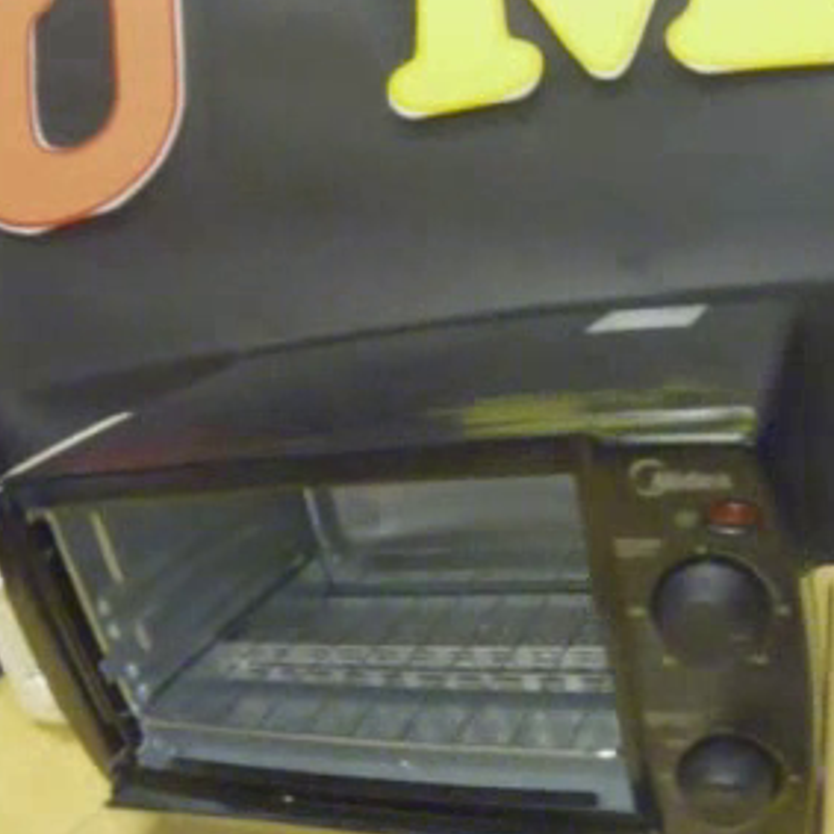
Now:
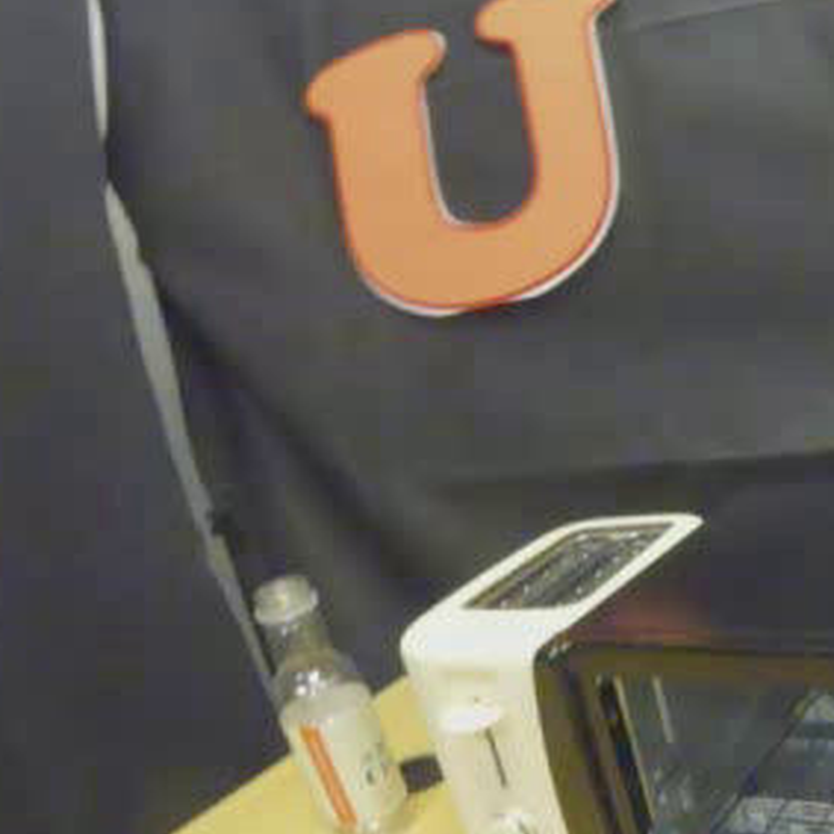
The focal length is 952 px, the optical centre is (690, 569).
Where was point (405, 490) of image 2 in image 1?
[4, 398]
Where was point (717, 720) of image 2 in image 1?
[163, 564]
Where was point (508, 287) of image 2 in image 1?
[88, 203]
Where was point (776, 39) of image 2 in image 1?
out of view
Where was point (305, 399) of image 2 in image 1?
out of view
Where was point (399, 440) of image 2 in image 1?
out of view
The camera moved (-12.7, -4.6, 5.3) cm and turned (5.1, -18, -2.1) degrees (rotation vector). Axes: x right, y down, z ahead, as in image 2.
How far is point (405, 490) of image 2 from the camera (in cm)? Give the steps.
Same point in image 1: (4, 398)
Lens distortion: too large to triangulate
Estimated depth: about 80.8 cm
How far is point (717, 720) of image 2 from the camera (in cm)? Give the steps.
Same point in image 1: (163, 564)
Lens distortion: too large to triangulate
Estimated depth: about 41.0 cm
